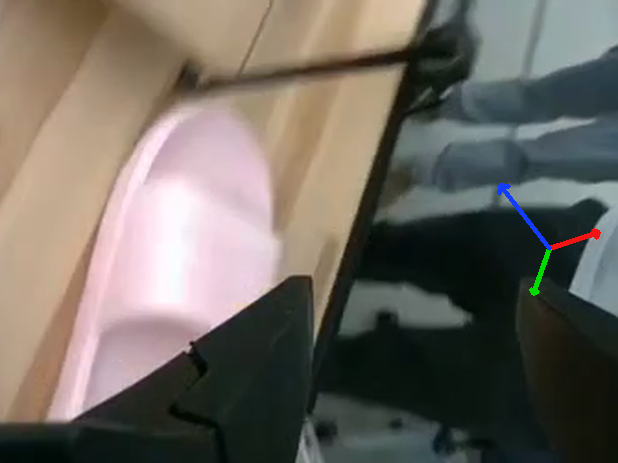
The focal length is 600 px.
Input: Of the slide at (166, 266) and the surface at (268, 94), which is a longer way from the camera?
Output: the surface at (268, 94)
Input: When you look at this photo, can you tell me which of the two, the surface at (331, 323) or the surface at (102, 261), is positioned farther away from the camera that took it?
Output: the surface at (331, 323)
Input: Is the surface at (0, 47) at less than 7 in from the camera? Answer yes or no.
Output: no
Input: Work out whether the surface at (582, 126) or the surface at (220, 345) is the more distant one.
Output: the surface at (582, 126)
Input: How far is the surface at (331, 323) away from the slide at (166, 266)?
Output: 7.1 in
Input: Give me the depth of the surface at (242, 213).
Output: 14.8 in
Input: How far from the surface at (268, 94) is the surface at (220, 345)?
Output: 14.2 in
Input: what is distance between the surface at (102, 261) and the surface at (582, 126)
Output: 48.7 in
